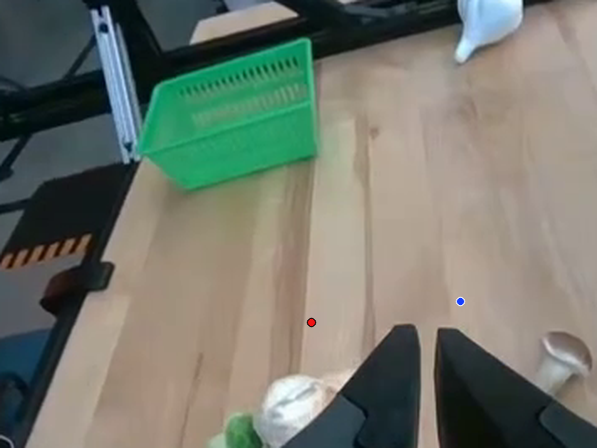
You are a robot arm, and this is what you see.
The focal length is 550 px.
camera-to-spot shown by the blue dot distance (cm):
32.0
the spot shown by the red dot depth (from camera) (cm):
35.1
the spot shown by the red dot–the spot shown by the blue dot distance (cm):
9.7
